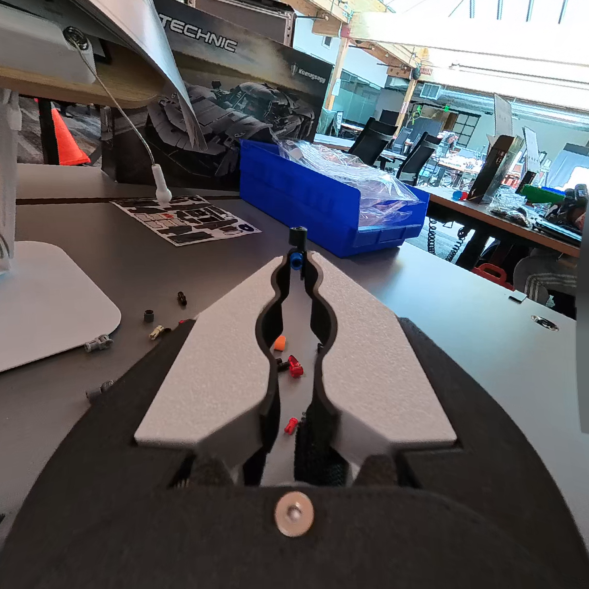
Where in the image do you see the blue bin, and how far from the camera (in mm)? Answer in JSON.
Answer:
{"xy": [329, 204], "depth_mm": 460}

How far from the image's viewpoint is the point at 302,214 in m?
0.506

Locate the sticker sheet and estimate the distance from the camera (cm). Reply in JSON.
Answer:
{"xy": [186, 219], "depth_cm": 46.3}

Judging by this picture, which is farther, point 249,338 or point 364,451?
point 249,338

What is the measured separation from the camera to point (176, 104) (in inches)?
20.17

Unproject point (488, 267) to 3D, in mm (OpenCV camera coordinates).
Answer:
(1322, -194, 2189)

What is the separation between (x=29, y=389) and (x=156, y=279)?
146 millimetres

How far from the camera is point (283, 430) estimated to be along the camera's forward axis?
207 mm

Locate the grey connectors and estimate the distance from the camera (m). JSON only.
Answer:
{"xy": [98, 343], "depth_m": 0.222}

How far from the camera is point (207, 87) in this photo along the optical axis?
521mm

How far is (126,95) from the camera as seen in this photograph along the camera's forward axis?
21.0cm

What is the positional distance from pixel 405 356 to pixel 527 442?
0.029 m

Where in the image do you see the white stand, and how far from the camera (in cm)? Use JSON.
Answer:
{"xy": [15, 300], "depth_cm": 24.1}

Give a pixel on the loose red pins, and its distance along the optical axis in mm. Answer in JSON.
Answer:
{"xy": [295, 365], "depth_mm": 250}

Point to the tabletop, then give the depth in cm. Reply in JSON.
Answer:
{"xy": [433, 305], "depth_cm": 41.7}

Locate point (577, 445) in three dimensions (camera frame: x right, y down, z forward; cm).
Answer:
(22.4, 11.9, 25.7)

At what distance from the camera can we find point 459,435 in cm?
6.4

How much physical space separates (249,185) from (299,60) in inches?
9.64

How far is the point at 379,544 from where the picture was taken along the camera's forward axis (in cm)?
4.6

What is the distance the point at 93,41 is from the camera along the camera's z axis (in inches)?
7.54

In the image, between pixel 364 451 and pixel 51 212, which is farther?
pixel 51 212

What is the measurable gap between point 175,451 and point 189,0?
975 millimetres

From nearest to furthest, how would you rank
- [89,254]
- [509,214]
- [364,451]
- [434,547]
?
[434,547], [364,451], [89,254], [509,214]
